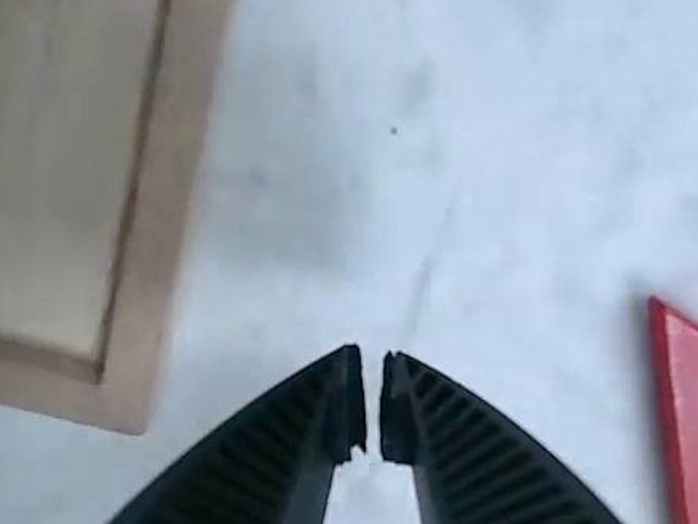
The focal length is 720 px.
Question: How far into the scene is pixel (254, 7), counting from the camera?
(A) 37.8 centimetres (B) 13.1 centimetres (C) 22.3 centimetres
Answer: B

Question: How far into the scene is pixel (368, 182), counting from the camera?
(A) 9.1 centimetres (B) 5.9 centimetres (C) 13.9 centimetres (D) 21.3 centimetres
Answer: C

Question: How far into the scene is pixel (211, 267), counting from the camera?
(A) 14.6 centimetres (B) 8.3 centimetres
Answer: A

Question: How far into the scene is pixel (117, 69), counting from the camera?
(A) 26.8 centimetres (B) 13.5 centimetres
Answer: B

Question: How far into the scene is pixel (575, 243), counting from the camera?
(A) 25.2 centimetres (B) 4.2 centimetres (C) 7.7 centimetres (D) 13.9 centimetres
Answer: D

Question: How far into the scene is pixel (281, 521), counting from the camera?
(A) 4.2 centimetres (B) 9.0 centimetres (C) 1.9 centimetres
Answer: B

